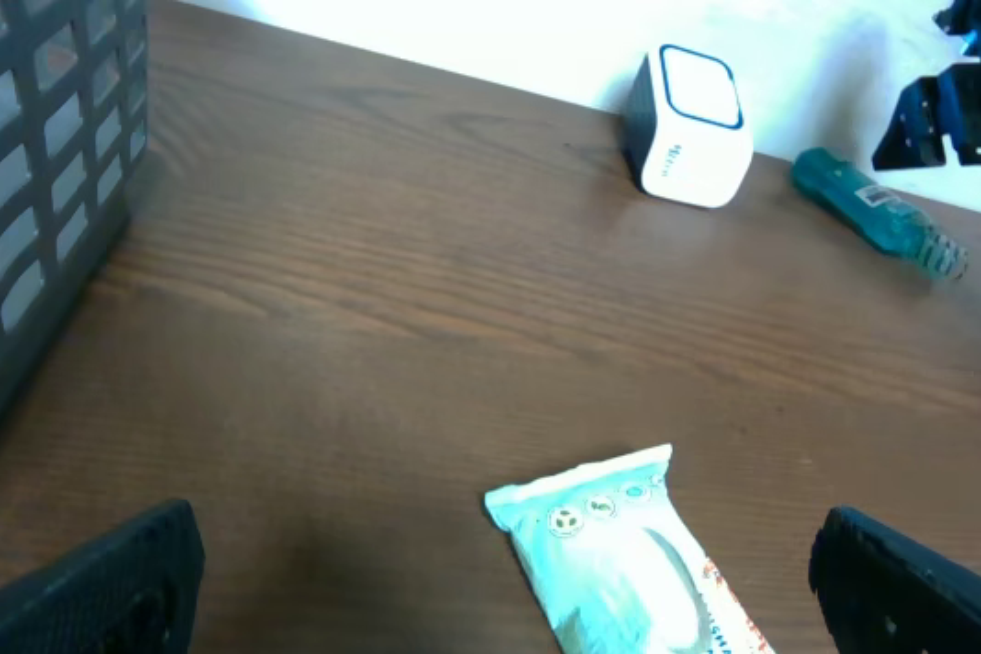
If a robot told to pick up whichever of the teal translucent plastic bottle at <891, 223> or the white barcode scanner is on the right grabbed the wrong one, which did it grab? Format: JSON -> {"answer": "the white barcode scanner"}
Which direction, left or right, would a camera pan that heads toward the white barcode scanner? Format: JSON -> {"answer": "right"}
If you listed the objects in the order a Hebrew reader scans a line, which comes first, the teal translucent plastic bottle at <891, 223> or the packet at <638, 599>? Format: JSON -> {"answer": "the teal translucent plastic bottle"}
Which direction should the white barcode scanner be pushed, away from the camera or toward the camera, so it ends up the same distance from the lens as the packet at <638, 599>? Format: JSON -> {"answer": "toward the camera"}
